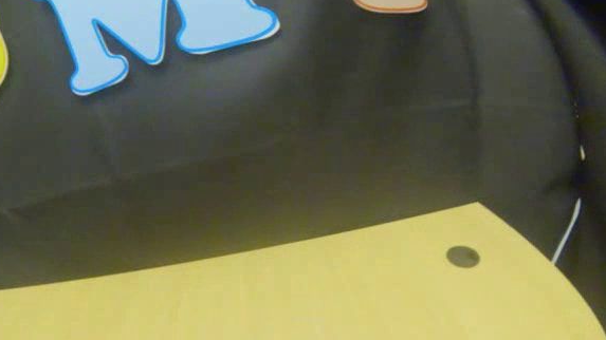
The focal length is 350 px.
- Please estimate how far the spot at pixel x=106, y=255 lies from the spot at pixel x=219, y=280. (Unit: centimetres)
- 25.9 cm
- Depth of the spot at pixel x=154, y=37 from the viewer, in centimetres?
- 46.5 cm
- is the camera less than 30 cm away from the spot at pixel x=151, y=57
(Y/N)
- N
